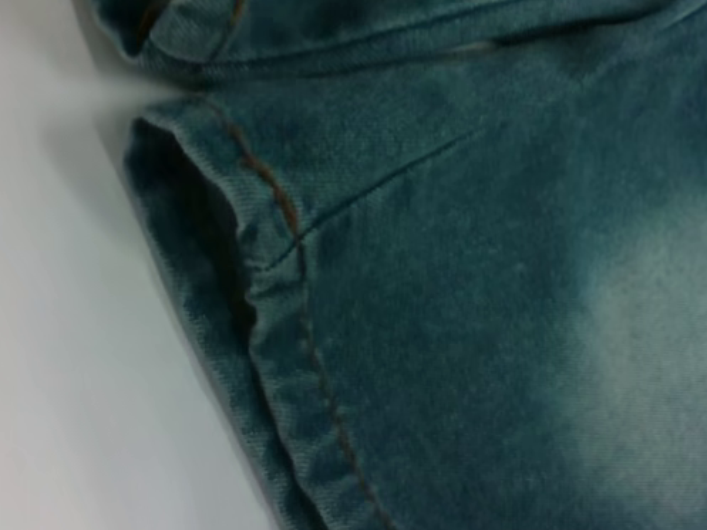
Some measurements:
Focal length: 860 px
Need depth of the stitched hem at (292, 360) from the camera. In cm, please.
I'd estimate 19cm.
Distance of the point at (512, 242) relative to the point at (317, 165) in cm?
roughly 7cm
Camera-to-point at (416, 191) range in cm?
22cm or so.
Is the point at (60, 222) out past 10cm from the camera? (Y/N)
Y.
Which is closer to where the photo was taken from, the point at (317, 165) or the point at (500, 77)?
Closer: the point at (317, 165)
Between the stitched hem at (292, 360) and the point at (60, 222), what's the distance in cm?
Somewhere around 6cm.
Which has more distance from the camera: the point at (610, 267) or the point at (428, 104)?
The point at (610, 267) sits farther back.
